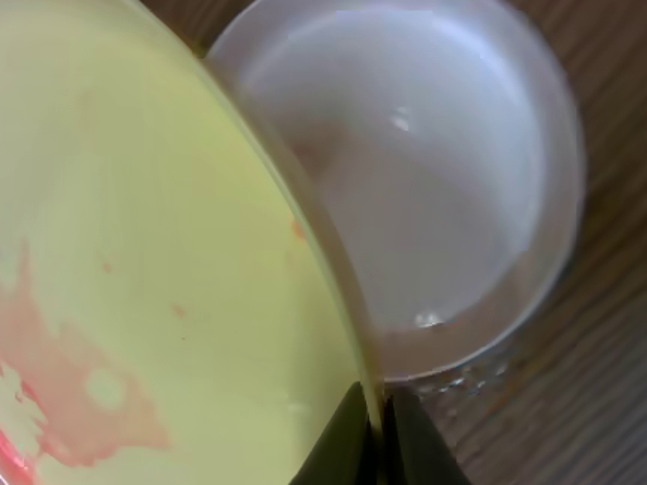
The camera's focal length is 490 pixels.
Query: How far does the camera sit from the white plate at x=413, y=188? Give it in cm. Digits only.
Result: 21.8
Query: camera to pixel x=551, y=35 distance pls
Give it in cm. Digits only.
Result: 20.0
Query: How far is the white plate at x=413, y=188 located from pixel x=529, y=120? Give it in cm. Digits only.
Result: 5.8
